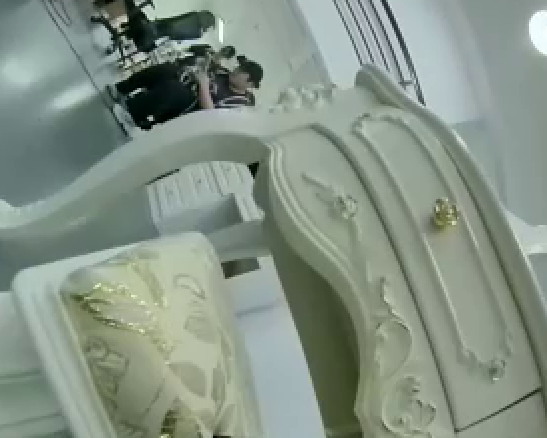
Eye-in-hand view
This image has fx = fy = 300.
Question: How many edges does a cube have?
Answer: Twelve edges

Question: Give an estimate of the distance between the dressing table near [410, 293] and the point at [404, 208].
Answer: roughly 0.090 m

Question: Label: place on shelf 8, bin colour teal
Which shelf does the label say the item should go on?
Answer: The label says it should go on shelf 8.

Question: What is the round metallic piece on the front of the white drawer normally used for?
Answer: It is a knob used for pulling the drawer open.

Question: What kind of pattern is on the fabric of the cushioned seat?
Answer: The fabric has a pattern of leaves and flowers with shiny gold accents.

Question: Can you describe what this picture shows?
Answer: It shows a tilted view of ornate white carved furniture with a patterned cushioned seat, and a person in a dark cap in the background.

